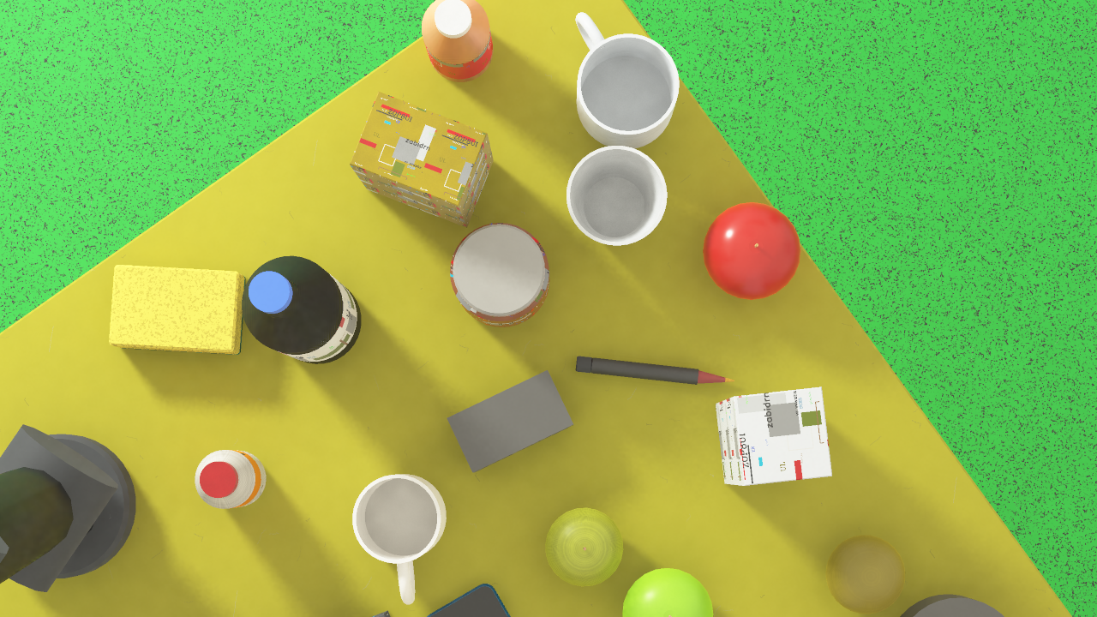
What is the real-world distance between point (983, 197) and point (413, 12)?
76.1 centimetres

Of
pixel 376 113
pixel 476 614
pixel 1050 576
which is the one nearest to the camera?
pixel 376 113

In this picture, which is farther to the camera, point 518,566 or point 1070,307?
point 1070,307

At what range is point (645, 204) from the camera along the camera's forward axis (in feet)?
5.86

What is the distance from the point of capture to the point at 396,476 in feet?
5.57

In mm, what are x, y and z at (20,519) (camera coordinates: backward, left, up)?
(-1410, 365, -146)

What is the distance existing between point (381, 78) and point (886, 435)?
0.54 meters

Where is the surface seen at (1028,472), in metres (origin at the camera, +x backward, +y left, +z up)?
(-2.559, -0.600, -0.206)

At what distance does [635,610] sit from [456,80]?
0.49 m

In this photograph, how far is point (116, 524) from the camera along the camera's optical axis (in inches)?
68.57

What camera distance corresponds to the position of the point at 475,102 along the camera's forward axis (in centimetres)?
180.3

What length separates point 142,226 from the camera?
2.59 metres

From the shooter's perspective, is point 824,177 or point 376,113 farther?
point 824,177

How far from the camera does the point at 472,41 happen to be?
66.86 inches

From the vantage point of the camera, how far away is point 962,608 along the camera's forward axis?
1718 millimetres

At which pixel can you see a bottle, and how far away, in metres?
(458, 38), 1.688 metres

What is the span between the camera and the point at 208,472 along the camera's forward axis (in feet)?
5.49

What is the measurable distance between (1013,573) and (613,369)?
15.30 inches
